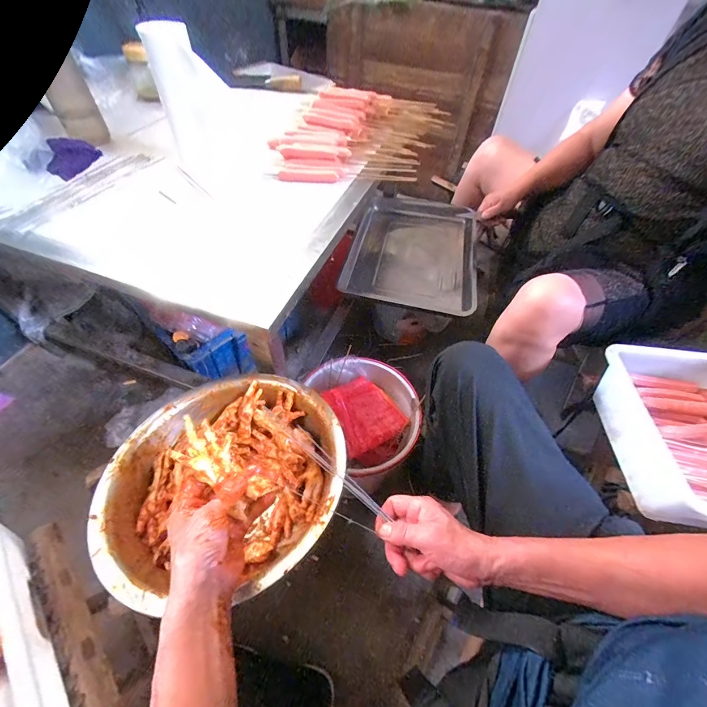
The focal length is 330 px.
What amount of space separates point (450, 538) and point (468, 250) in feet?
2.221

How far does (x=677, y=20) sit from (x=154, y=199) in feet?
5.091

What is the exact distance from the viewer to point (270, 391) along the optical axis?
22.01 inches

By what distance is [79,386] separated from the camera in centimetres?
90.0

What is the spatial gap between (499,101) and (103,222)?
1323mm

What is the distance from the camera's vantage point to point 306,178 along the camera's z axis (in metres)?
0.634

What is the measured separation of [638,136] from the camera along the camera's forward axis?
0.607 m

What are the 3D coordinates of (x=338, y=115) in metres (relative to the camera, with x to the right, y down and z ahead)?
(-0.032, -0.502, 0.706)

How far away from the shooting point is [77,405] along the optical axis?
2.848 feet

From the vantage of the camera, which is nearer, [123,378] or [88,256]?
[88,256]

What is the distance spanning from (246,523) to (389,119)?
2.829 ft

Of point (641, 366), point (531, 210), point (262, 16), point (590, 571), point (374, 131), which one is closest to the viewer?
point (590, 571)

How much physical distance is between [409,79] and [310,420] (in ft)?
4.902

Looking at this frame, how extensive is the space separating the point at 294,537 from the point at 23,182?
732 millimetres

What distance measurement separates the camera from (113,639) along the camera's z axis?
441 millimetres

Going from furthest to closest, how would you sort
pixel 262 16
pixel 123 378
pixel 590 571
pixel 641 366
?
pixel 262 16 > pixel 123 378 > pixel 641 366 > pixel 590 571

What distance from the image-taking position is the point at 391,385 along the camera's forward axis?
0.702 meters

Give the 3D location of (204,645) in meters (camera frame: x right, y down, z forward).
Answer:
(-0.117, 0.230, 0.263)

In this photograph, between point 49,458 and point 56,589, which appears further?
point 49,458

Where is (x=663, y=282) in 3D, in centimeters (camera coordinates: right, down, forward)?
(57.7, -13.3, 62.4)

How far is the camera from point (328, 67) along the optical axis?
1.383 m

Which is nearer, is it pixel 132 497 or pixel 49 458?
pixel 132 497

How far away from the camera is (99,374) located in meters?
0.936
